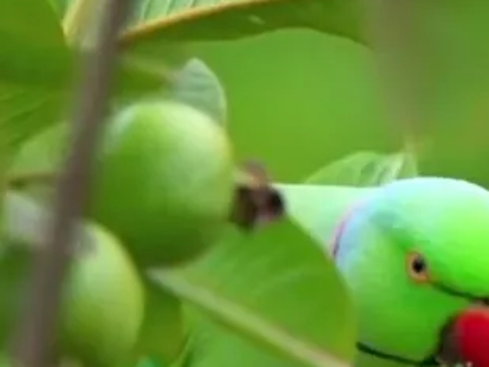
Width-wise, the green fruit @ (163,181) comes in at 1.7 inches.
